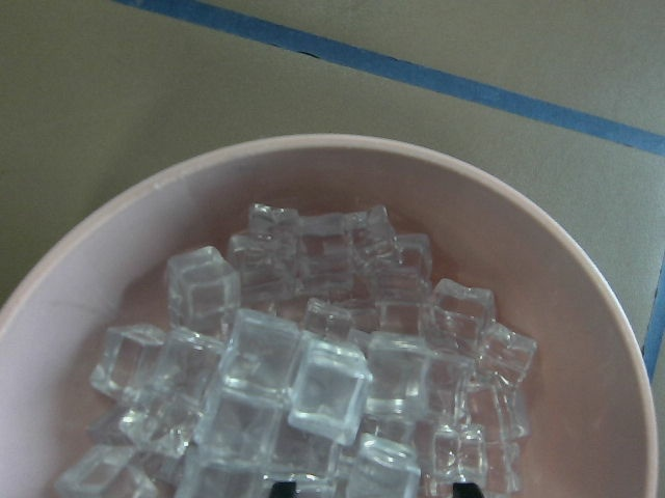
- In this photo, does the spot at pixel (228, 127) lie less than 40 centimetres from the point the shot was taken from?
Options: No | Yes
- Yes
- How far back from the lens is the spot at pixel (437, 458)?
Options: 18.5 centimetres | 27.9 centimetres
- 18.5 centimetres
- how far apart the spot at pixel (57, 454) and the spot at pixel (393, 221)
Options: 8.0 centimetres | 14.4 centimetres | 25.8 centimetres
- 14.4 centimetres
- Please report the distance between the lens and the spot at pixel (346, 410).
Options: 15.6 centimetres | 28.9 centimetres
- 15.6 centimetres
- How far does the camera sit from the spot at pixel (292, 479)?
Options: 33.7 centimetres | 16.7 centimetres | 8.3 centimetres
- 16.7 centimetres
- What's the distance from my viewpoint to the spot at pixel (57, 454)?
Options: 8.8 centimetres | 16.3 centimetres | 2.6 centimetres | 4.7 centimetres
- 16.3 centimetres
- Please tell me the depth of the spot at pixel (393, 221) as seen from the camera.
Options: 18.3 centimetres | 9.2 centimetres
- 18.3 centimetres
